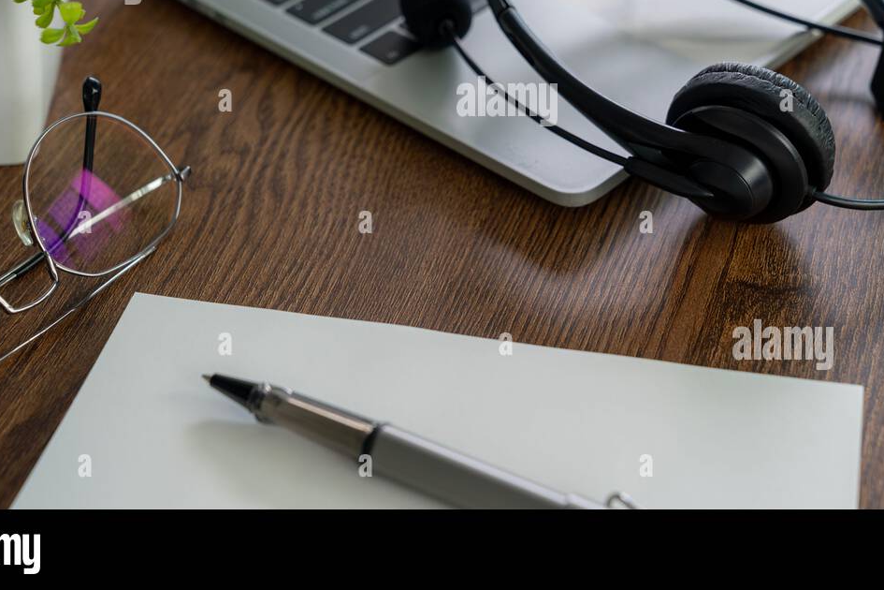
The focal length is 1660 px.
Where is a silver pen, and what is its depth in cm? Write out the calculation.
Position in the image: (400, 451)
Endpoints: (203, 378), (630, 507)
Apparent size = sqrt((630 - 203)^2 + (507 - 378)^2) = 446 px
Actual size ≈ 12.4 cm
Depth = focal length * actual size / apparent size = 1660 * 12.4 / 446 = 46.2 cm
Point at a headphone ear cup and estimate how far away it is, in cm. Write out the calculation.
Position in the image: (767, 108)
Endpoints: (696, 75), (835, 146)
Apparent size = sqrt((835 - 696)^2 + (146 - 75)^2) = 156 px
Actual size ≈ 4.8 cm
Depth = focal length * actual size / apparent size = 1660 * 4.8 / 156 = 51.1 cm
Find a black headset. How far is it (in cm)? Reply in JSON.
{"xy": [722, 102], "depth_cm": 51.4}
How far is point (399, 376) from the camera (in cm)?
49.5
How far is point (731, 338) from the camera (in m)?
0.512
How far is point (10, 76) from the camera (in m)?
0.544
